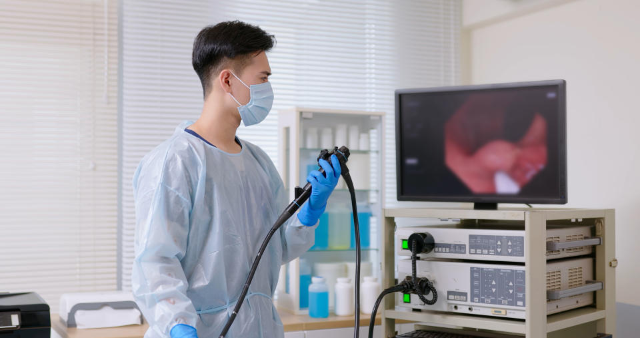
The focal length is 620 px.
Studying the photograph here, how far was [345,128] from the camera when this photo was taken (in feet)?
8.99

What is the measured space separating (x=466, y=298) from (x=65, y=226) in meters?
1.82

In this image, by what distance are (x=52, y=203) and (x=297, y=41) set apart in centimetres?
142

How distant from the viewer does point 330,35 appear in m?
3.25

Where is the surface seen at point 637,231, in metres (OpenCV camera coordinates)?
(1.28, 0.25, 2.48)

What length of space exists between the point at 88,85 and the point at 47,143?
0.31 m

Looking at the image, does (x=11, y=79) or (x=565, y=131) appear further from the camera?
(x=11, y=79)

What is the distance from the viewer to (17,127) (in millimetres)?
2666

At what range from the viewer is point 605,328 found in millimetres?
1999

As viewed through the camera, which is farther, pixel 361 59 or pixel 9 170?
pixel 361 59

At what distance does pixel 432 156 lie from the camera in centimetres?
202

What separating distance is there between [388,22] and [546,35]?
0.84 m

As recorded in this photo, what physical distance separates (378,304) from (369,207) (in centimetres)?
98

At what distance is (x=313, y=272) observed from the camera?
2697 millimetres

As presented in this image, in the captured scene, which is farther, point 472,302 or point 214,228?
point 472,302

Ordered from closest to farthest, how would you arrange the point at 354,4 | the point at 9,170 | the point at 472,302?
the point at 472,302
the point at 9,170
the point at 354,4

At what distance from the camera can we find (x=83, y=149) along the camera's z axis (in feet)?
9.08

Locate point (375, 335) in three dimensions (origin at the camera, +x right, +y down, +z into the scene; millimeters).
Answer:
(226, 674, 2502)

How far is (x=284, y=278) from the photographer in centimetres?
269

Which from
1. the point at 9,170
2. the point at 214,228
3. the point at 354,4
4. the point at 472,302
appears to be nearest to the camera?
the point at 214,228

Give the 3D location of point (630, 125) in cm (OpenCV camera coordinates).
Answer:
(128, -18, 255)

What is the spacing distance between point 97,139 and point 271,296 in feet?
4.98

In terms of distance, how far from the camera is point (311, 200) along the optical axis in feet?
5.33
